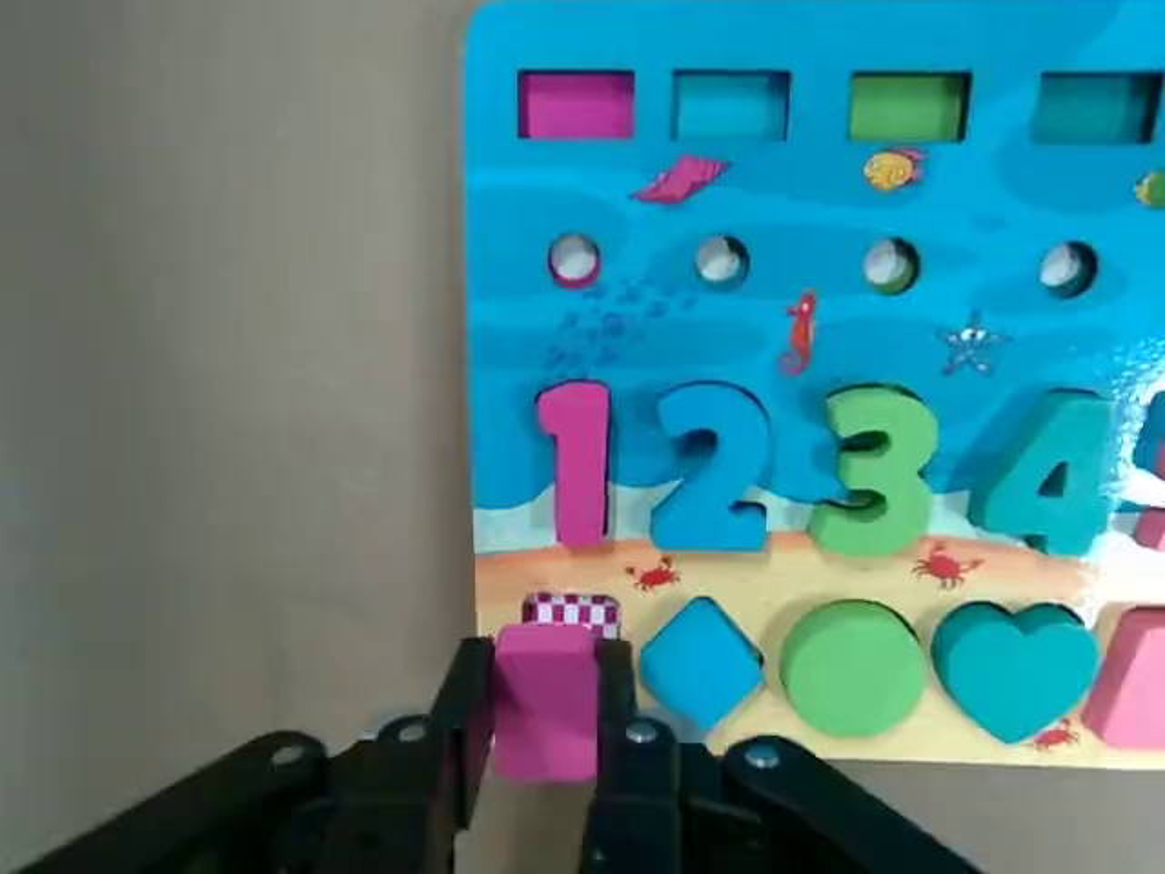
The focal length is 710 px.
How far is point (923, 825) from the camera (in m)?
0.192
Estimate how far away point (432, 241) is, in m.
0.164
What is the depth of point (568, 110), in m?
0.152
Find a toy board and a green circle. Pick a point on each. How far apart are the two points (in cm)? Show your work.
Toy board: at (814, 264), depth: about 15.5 cm
Green circle: at (850, 656), depth: about 16.9 cm
Difference in the image plane: about 9.2 cm
Depth difference = 16.9 - 15.5 = 1.4 cm
Total distance = sqrt(difference in the image plane^2 + depth difference^2) = sqrt(9.2^2 + 1.4^2) = 9.3 cm
